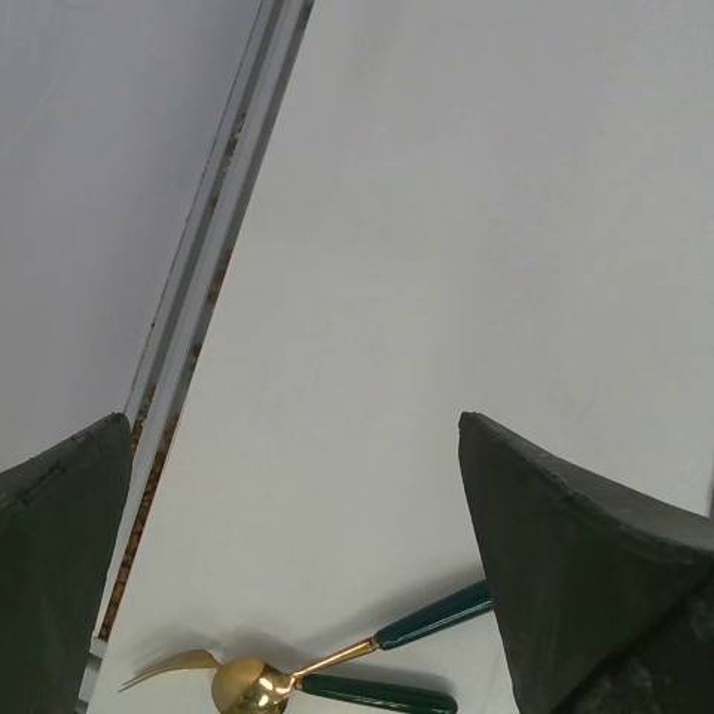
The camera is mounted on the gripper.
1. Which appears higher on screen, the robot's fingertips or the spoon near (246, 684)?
The robot's fingertips.
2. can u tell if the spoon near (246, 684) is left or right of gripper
Left.
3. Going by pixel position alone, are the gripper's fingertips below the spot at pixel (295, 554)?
No.
